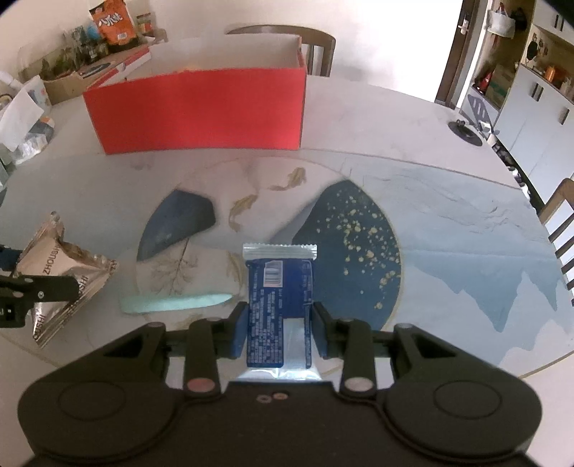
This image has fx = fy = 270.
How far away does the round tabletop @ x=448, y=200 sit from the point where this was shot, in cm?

approx. 28.2 cm

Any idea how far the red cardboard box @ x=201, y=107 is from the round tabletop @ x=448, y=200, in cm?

approx. 31.3 cm

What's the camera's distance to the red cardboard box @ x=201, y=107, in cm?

approx. 26.1 cm

